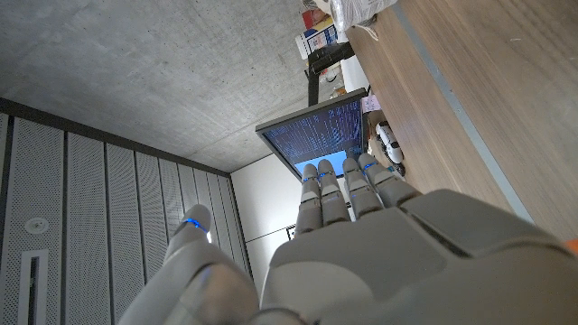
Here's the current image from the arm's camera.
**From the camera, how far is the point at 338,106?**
Around 630 millimeters.

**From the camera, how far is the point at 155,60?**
Around 1093 millimeters.

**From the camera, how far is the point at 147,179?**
Around 1579 millimeters.

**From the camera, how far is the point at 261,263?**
Around 2287 millimeters.

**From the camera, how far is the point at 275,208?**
Around 2398 millimeters.

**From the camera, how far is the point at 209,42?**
Around 1109 millimeters.

